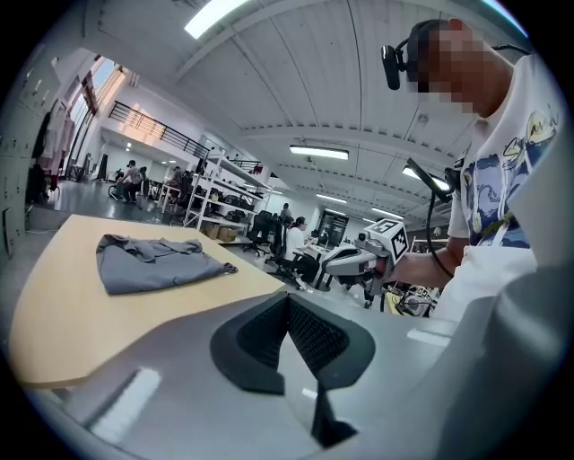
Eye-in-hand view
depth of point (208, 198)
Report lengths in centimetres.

That's 240.0 cm.

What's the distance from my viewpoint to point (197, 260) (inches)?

About 22.7 in from the camera.

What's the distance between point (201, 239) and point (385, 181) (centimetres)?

Approximately 403.9 cm.

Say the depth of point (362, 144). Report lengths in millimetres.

2068 mm from the camera.

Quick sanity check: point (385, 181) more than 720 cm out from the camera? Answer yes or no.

no

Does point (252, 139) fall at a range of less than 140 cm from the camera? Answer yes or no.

no

